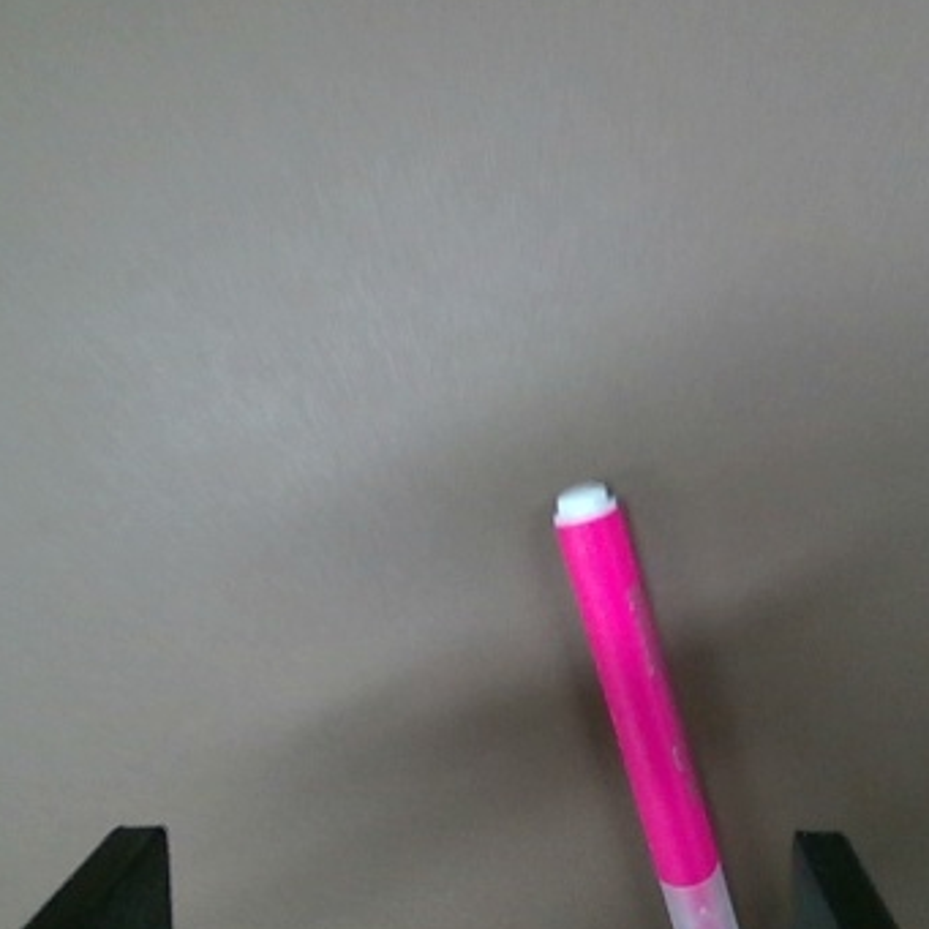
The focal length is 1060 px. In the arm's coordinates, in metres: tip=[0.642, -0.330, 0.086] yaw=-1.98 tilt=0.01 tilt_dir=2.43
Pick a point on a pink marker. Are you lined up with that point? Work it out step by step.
Pink marker: at (592, 538)
Spot straight below the gripper: (509, 680)
Gap right in the image ≈ 0.019 m
Gap up in the image ≈ 0.036 m
Image right, in the arm's axes = (cos(yaw), sin(yaw)) = (cos(-1.98), sin(-1.98)) = (-0.398, -0.917)
Image up, in the arm's axes = (-sin(yaw), cos(yaw)) = (0.917, -0.398)
Move = gap right × image right + gap up × image up = 0.019 × (-0.398, -0.917) + 0.036 × (0.917, -0.398) = (0.025, -0.032) m
Target = tip + move = (0.642, -0.330) + (0.025, -0.032) = (0.667, -0.362) m
Distance to move = √(0.025² + (-0.032)²) = 0.041 m
Lined up (within 0.02 m)? 0.041 ≥ 0.02, so no
